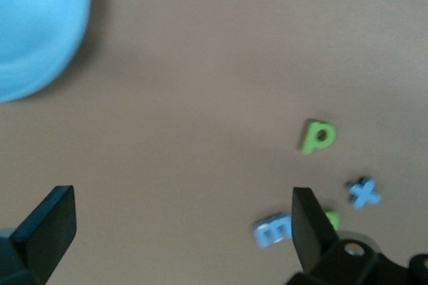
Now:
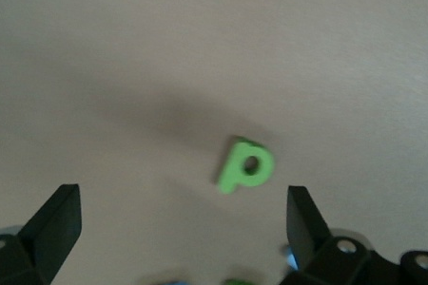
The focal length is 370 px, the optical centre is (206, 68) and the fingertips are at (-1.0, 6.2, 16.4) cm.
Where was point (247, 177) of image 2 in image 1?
[320, 142]
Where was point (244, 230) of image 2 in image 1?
[321, 175]
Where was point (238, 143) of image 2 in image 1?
[312, 123]
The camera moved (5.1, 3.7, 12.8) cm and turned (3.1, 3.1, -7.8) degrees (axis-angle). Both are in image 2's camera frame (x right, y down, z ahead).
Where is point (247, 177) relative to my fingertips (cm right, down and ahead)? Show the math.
In image 1: (320, 142)
Lens distortion: small
Without the rotation = (320, 142) rotated by (-3.1, -3.1, 7.8) degrees = (287, 175)
Parallax in x = 287 - 247 = 40 px
Pixels from centre = 287 - 206 = 81 px
Depth = (focal length × move right - pixels from centre × move ahead) / parallax = (370 × 5.1 - 81 × 12.8) / 40 = (1887 - 1036.8) / 40 = 850.2 / 40 = 21.3 cm
Right of the camera = (x - centre x) × depth / focal length = (247 - 206) × 21.3 / 370 = 2.4 cm
Down from the camera = (y - centre y) × depth / focal length = (177 - 68) × 21.3 / 370 = 6.3 cm
Offset = (right, down, depth) - fingertips = (2.4, 6.3, 21.3) - (-1.0, 6.2, 16.4) = (3.4, 0.1, 4.9) cm
Between the fingers? no
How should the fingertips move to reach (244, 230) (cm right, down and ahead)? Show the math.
In image 1: (321, 175)
Lens distortion: small
Without the rotation = (321, 175) rotated by (-3.1, -3.1, 7.8) degrees = (284, 209)
Parallax in x = 284 - 244 = 40 px
Pixels from centre = 284 - 206 = 78 px
Depth = (focal length × move right - pixels from centre × move ahead) / parallax = (370 × 5.1 - 78 × 12.8) / 40 = (1887 - 998.4) / 40 = 888.6 / 40 = 22.2 cm
Right of the camera = (x - centre x) × depth / focal length = (244 - 206) × 22.2 / 370 = 2.3 cm
Down from the camera = (y - centre y) × depth / focal length = (230 - 68) × 22.2 / 370 = 9.7 cm
Offset = (right, down, depth) - fingertips = (2.3, 9.7, 22.2) - (-1.0, 6.2, 16.4) = (3.3, 3.5, 5.8) cm
Between the fingers? no
